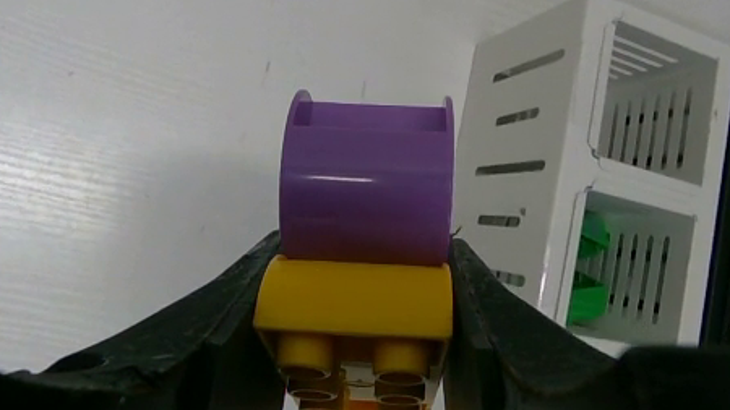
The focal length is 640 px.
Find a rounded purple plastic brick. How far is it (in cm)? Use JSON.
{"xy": [367, 169], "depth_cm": 11.5}
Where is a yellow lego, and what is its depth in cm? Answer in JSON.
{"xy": [356, 333], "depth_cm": 10.8}
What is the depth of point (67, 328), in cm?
35.1
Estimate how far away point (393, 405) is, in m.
0.137
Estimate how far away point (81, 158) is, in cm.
35.7
